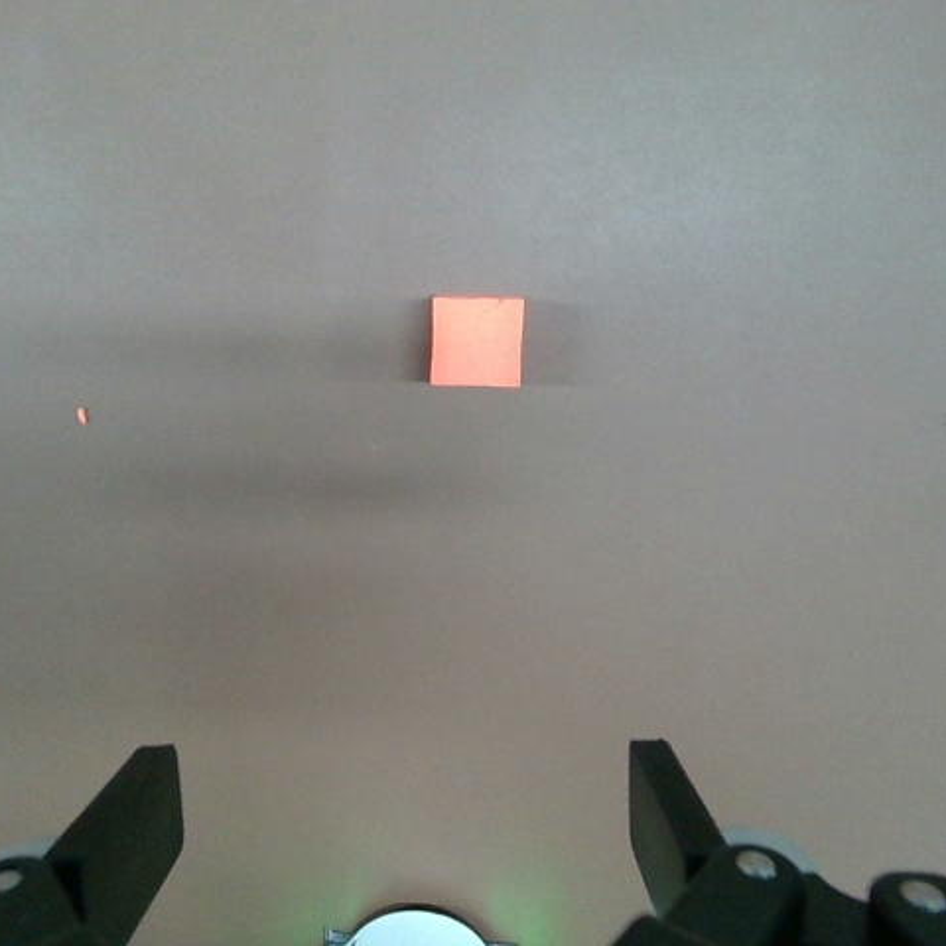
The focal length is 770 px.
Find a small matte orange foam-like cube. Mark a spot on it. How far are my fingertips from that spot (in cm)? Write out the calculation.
Where the fingertips would meet: at (406, 753), depth: about 16.4 cm
Small matte orange foam-like cube: at (475, 353), depth: about 52.1 cm
Forward = object depth - fingertip depth = 52.1 - 16.4 = 35.7 cm
Right of the fingertips: about 2.4 cm
Down from the fingertips: about -14.3 cm
Total distance = sqrt(forward^2 + right^2 + down^2) = sqrt(35.7^2 + 2.4^2 + (-14.3)^2) = 38.5 cm
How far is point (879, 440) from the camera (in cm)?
57.9
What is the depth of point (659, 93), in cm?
52.0
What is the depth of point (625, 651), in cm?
64.1
